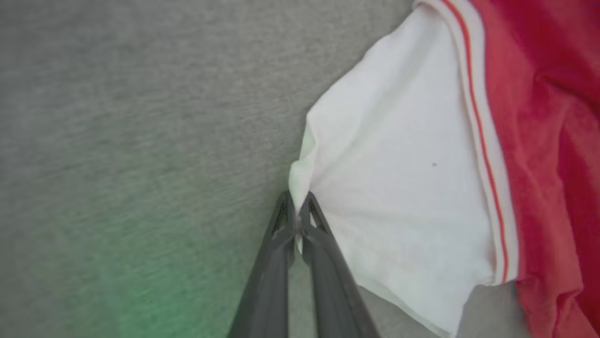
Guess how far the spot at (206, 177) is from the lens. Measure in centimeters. 8.2
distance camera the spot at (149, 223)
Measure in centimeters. 7.8
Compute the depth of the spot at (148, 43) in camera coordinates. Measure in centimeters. 7.5
